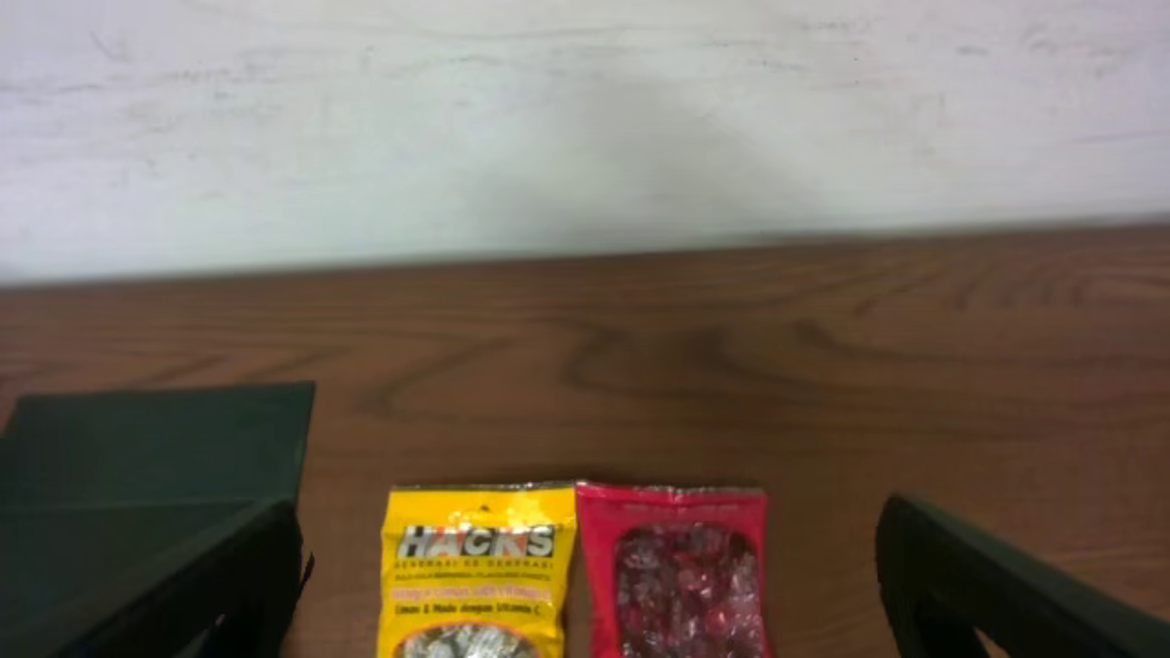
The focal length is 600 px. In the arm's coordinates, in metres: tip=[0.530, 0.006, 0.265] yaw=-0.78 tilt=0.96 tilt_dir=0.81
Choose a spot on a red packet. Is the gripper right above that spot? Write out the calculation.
Red packet: at (671, 540)
Where the gripper would land: (592, 633)
Error right in the picture: about 0.043 m
Error up in the picture: about 0.046 m
Picture right, in the arm's axes = (cos(yaw), sin(yaw)) = (cos(-0.78), sin(-0.78)) = (0.711, -0.703)
Picture up, in the arm's axes = (-sin(yaw), cos(yaw)) = (0.703, 0.711)
Move = error right * picture right + error up * picture up = 0.043 * (0.711, -0.703) + 0.046 * (0.703, 0.711) = (0.063, 0.002) m
Goal = tip + move = (0.530, 0.006) + (0.063, 0.002) = (0.593, 0.008) m
Length of the move = sqrt(0.063^2 + 0.002^2) = 0.063 m
Lined up (within 0.02 m)? 0.063 >= 0.02, so no
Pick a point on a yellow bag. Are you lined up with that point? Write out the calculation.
Yellow bag: at (478, 540)
Where the gripper would land: (592, 633)
Error right in the picture: about -0.065 m
Error up in the picture: about 0.047 m
Picture right, in the arm's axes = (cos(yaw), sin(yaw)) = (cos(-0.78), sin(-0.78)) = (0.711, -0.703)
Picture up, in the arm's axes = (-sin(yaw), cos(yaw)) = (0.703, 0.711)
Move = error right * picture right + error up * picture up = -0.065 * (0.711, -0.703) + 0.047 * (0.703, 0.711) = (-0.013, 0.079) m
Goal = tip + move = (0.530, 0.006) + (-0.013, 0.079) = (0.517, 0.085) m
Length of the move = sqrt((-0.013)^2 + 0.079^2) = 0.080 m
Lined up (within 0.02 m)? 0.080 >= 0.02, so no
